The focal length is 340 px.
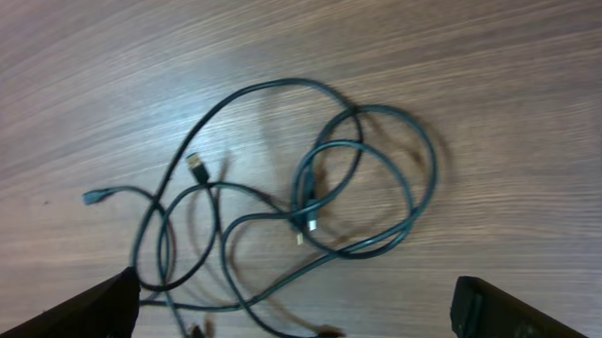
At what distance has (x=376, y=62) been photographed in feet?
0.934

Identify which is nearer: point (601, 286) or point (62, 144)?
point (601, 286)

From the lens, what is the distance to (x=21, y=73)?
445mm

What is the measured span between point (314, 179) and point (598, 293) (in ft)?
0.758

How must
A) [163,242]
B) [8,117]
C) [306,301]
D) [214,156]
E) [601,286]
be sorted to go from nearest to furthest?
[601,286] < [306,301] < [214,156] < [163,242] < [8,117]

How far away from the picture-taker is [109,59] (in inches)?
15.27

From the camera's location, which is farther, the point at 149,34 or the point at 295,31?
the point at 149,34

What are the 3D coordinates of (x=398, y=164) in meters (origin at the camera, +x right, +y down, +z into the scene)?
(0.083, -0.003, 0.285)

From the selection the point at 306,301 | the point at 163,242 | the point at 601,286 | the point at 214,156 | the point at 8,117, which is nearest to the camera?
the point at 601,286

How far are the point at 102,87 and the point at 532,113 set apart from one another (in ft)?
1.442

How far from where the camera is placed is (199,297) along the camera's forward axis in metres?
0.369

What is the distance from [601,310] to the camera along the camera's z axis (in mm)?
242

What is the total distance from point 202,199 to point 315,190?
12.8cm

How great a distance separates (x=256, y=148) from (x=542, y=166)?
240 millimetres

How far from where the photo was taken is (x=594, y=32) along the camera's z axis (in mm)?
232

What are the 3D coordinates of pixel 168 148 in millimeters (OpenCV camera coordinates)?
(-147, -23, 368)

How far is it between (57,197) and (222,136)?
27.2 centimetres

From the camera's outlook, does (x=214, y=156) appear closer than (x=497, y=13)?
No

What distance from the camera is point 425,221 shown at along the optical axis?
28.0 cm

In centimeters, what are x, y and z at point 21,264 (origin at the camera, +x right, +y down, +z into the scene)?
(-40.5, 13.9, 47.7)

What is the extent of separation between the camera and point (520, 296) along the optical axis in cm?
26.0

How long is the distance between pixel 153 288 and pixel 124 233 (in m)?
0.075

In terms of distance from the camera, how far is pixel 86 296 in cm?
7.4
